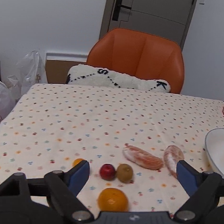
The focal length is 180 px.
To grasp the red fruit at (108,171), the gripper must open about 1.0 inches.
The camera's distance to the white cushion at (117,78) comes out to 31.0 inches.
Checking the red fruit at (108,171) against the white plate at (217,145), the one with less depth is the red fruit.
